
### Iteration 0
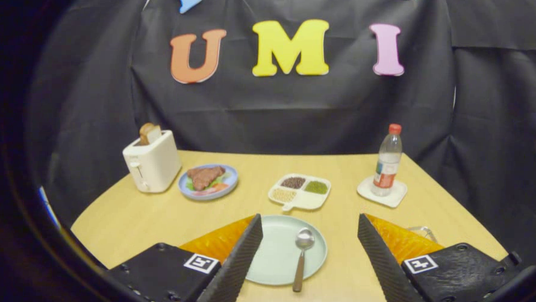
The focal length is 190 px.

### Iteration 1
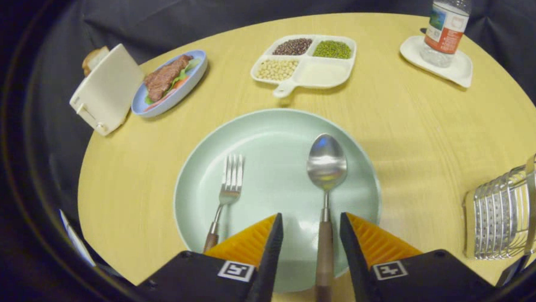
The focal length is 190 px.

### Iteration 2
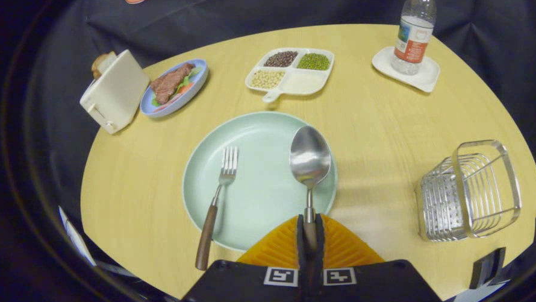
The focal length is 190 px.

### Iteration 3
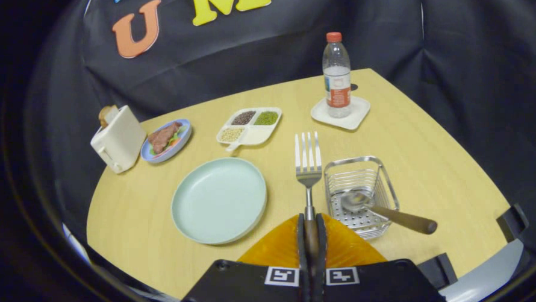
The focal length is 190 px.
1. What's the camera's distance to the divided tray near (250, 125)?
0.520 metres
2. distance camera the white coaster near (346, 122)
0.430 metres
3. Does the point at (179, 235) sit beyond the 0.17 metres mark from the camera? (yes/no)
yes
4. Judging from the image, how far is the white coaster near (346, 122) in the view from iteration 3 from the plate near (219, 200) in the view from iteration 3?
0.347 metres
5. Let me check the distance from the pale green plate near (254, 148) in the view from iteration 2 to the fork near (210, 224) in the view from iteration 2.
0.137 metres
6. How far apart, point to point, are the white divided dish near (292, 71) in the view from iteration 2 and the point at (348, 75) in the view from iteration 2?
0.113 metres
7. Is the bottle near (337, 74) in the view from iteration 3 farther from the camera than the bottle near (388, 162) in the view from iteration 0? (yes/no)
no
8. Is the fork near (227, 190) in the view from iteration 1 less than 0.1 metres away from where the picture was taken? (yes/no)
no
